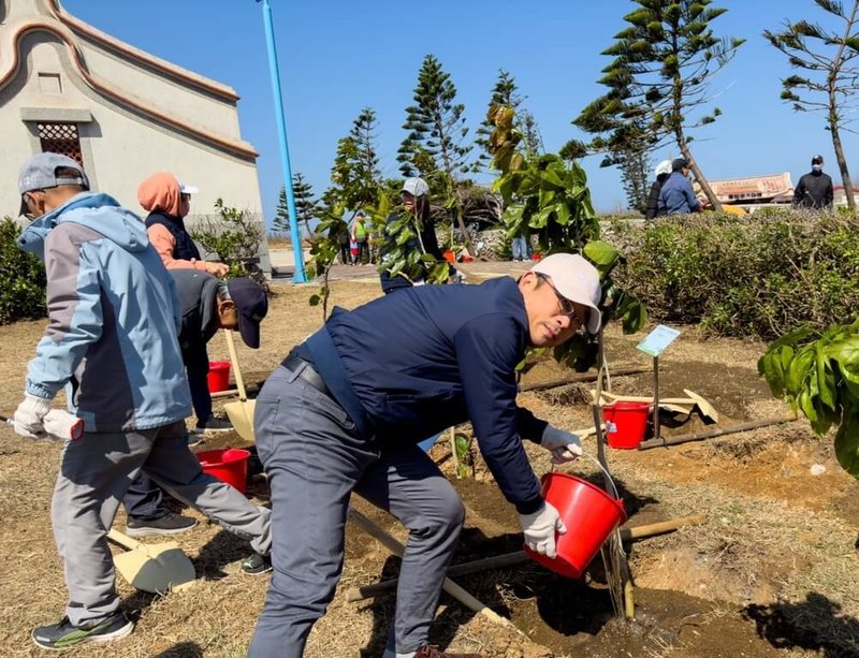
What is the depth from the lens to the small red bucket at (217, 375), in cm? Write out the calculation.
Opposite edges: (218, 360), (218, 392)
Actual size across the line of sight ≈ 28.1 cm
Apparent size = 392 - 360 = 32 px
Focal length ≈ 680 px
Depth = focal length · actual size / apparent size = 680 · 28.1 / 32 = 597.1 cm
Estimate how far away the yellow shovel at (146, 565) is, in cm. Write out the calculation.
Opposite edges: (113, 557), (196, 575)
Actual size across the line of sight ≈ 35.7 cm
Apparent size = √((196 - 113)² + (575 - 557)²) = 85 px
Depth = focal length · actual size / apparent size = 680 · 35.7 / 85 = 285.6 cm
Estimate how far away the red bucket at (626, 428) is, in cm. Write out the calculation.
Opposite edges: (602, 414), (650, 414)
Actual size across the line of sight ≈ 29.8 cm
Apparent size = 650 - 602 = 48 px
Depth = focal length · actual size / apparent size = 680 · 29.8 / 48 = 422.2 cm
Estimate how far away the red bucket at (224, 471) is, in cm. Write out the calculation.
Opposite edges: (196, 456), (250, 456)
Actual size across the line of sight ≈ 28.4 cm
Apparent size = 250 - 196 = 54 px
Depth = focal length · actual size / apparent size = 680 · 28.4 / 54 = 357.6 cm
